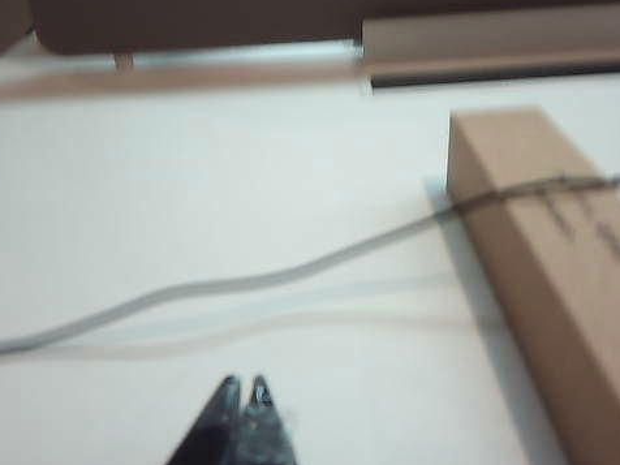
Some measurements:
> What's the depth of the cardboard box seen at <606, 311> in this frame in millimetres? Answer in a sentence.
The cardboard box seen at <606, 311> has a depth from the camera of 252 mm.
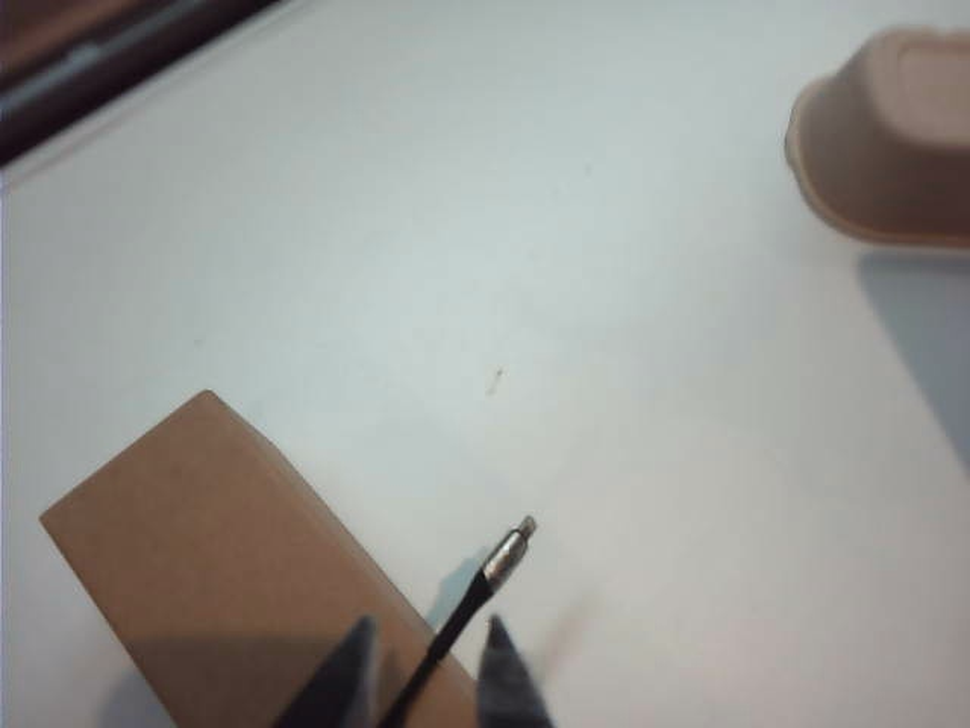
> What's the depth of the cardboard box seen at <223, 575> in this frame in millimetres? Answer in a sentence.
The cardboard box has a depth from the camera of 214 mm.
